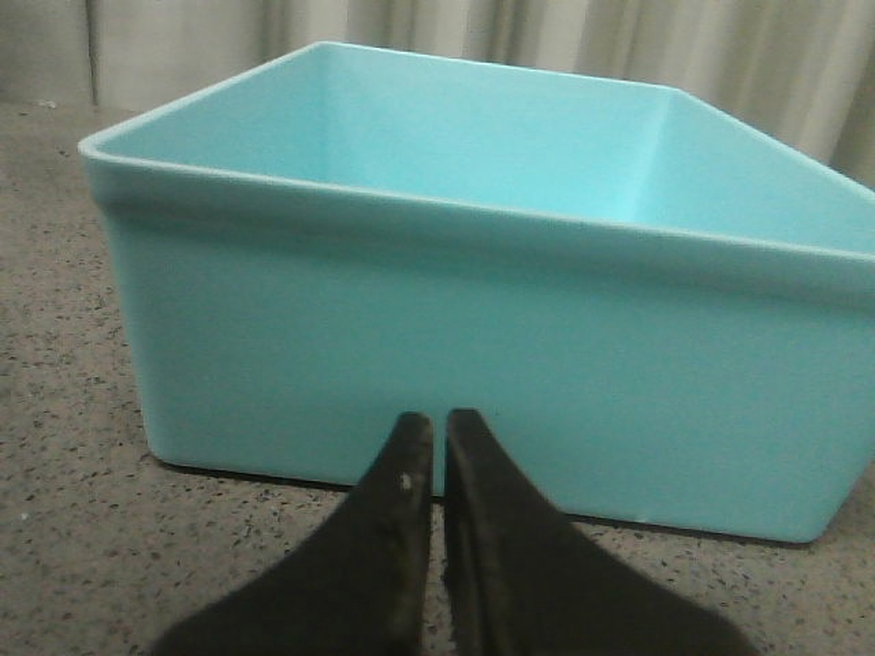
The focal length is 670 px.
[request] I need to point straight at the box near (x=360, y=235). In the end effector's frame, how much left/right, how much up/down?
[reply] left by 1.9 cm / up by 2.6 cm
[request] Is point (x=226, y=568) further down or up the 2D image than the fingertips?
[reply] down
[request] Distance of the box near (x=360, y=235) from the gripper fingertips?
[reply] 7.9 cm
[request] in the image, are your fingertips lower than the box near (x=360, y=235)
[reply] yes
